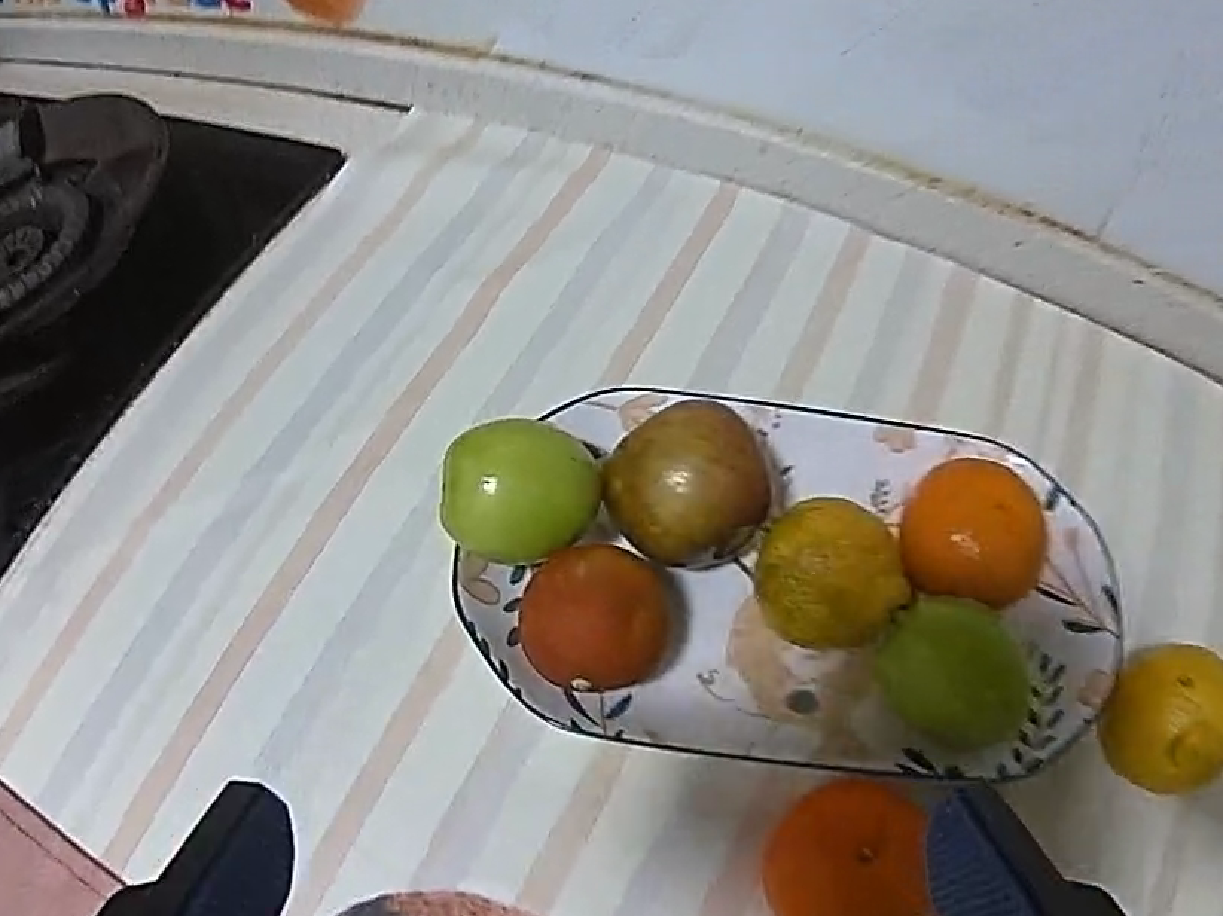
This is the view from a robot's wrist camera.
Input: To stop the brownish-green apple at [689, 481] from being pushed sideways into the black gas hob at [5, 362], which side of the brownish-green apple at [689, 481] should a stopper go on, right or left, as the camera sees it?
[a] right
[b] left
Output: b
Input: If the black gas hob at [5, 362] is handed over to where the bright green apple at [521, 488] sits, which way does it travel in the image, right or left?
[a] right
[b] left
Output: a
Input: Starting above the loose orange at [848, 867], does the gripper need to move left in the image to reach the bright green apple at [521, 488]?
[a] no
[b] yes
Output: b
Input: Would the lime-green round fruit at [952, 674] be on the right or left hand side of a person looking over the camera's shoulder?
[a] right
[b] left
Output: a
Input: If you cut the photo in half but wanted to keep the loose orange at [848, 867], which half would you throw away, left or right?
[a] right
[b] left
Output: b
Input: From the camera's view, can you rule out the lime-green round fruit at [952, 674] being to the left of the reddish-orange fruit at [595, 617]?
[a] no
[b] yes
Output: b
